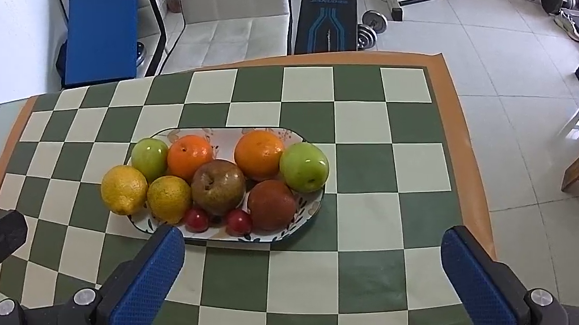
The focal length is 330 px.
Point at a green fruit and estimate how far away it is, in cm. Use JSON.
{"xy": [303, 164], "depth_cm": 35.6}
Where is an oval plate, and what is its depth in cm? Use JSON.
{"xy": [224, 138], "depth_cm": 43.6}
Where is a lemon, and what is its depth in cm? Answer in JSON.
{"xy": [125, 183], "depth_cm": 33.3}
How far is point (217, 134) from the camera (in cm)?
43.7
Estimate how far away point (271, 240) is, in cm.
34.7
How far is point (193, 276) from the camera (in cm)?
34.9
